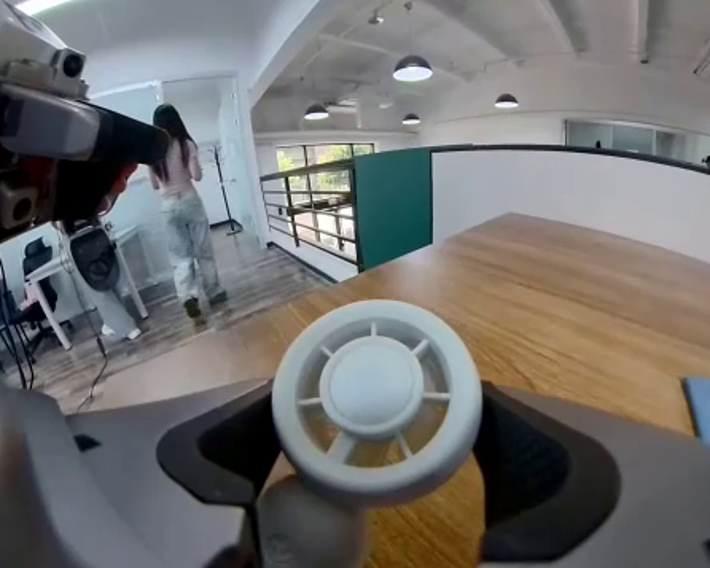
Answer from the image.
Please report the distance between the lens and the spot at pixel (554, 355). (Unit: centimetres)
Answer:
18.3 cm
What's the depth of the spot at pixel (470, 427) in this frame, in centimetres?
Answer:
7.0 cm
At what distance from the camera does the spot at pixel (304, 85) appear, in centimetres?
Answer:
453.2 cm
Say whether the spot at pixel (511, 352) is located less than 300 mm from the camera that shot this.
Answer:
yes
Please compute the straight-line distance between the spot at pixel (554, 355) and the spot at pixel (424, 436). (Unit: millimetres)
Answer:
200 mm
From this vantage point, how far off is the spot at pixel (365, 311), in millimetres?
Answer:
107 mm
